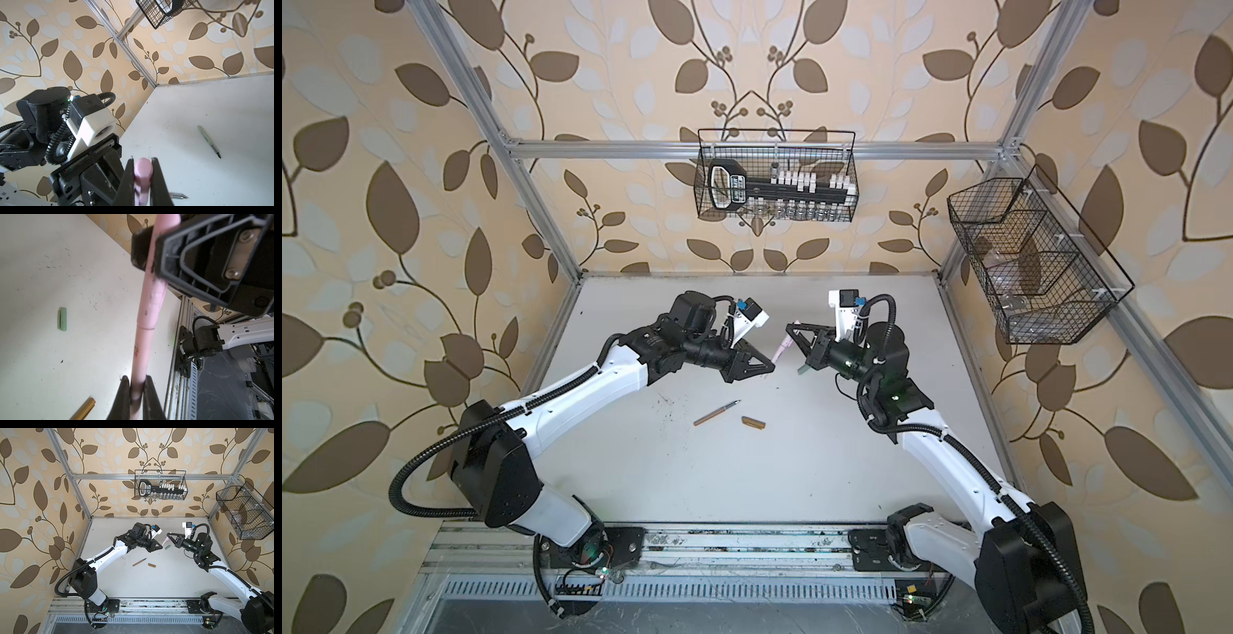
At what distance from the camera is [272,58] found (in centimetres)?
34.8

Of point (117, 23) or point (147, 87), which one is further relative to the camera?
point (147, 87)

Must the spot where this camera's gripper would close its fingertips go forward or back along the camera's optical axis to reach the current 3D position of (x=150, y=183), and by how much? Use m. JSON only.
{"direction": "back", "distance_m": 0.021}

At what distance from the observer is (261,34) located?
32.6 cm

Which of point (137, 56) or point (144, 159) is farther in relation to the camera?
point (137, 56)

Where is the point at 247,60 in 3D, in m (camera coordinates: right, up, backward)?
(0.397, 0.143, -0.396)

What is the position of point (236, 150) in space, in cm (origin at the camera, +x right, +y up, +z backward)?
(26.0, -11.4, -29.5)

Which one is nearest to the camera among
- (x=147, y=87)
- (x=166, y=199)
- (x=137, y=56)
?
(x=166, y=199)

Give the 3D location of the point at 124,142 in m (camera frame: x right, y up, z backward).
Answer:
(-0.072, -0.215, -0.684)

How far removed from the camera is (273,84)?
1.070ft

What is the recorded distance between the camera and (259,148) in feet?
0.870

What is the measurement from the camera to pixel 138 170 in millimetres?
76

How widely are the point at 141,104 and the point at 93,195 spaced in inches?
30.51

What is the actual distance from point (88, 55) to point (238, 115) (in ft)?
2.542

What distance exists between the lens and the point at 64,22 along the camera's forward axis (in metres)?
0.643

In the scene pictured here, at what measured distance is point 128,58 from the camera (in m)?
0.841

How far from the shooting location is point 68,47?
0.661 metres

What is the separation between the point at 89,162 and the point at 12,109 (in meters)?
0.672

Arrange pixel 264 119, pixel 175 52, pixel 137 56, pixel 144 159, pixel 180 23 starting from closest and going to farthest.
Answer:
pixel 144 159 → pixel 264 119 → pixel 180 23 → pixel 175 52 → pixel 137 56

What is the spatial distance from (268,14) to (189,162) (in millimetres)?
441

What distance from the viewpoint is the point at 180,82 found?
2.301 ft

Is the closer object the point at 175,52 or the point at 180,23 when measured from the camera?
the point at 180,23

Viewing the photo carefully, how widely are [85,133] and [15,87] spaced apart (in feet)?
2.289

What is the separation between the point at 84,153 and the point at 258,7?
20.64 inches

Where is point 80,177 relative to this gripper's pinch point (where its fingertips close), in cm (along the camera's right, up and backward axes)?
(-7.7, -4.1, -5.8)

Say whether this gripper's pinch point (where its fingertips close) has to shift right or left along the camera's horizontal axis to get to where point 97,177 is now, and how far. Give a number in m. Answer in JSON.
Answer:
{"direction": "left", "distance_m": 0.055}

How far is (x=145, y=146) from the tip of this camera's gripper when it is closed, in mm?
459
